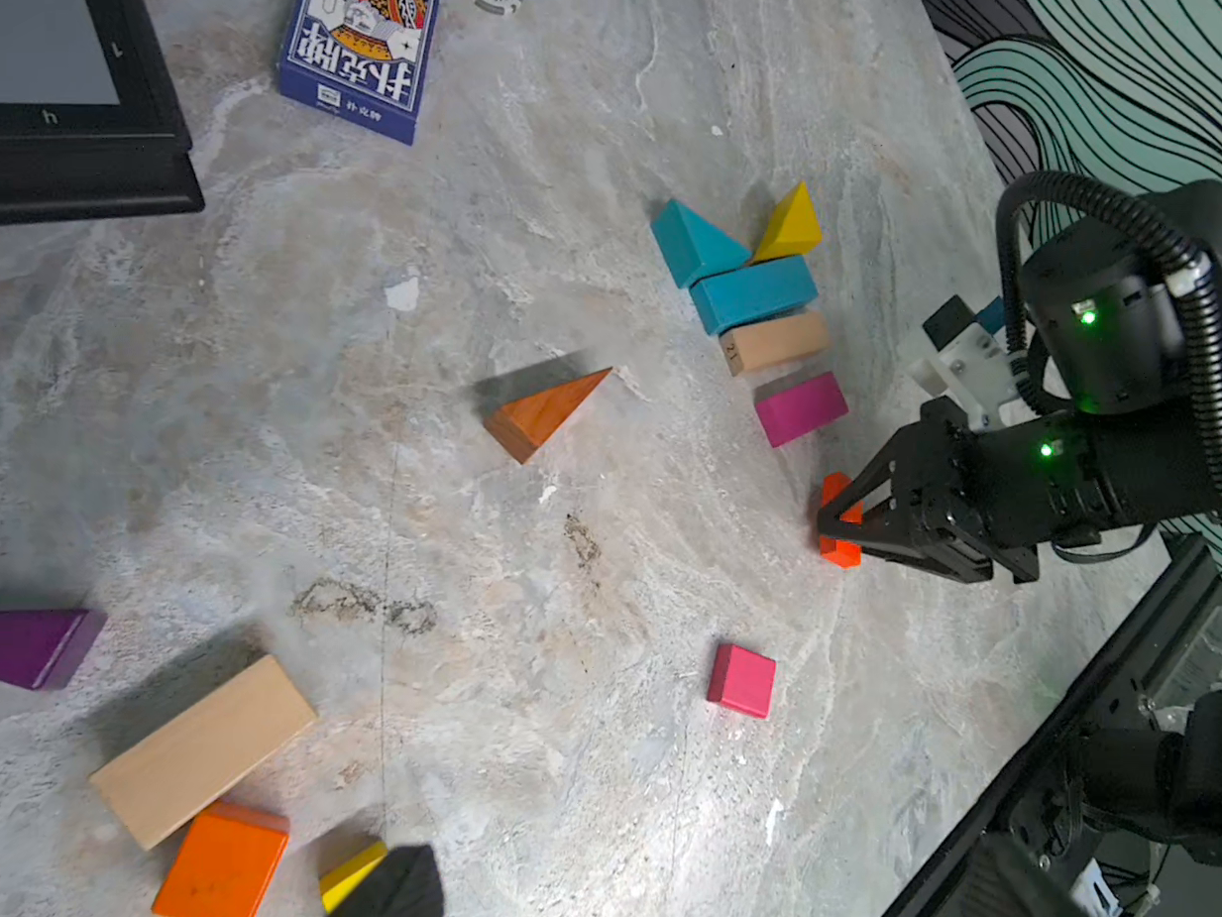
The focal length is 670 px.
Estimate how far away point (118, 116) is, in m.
0.24
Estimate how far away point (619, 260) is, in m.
0.39
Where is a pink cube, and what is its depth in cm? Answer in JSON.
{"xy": [806, 408], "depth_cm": 42.1}
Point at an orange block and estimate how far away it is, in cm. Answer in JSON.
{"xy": [218, 879], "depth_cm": 21.9}
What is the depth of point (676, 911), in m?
0.32
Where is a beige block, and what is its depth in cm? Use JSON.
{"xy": [191, 759], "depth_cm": 22.2}
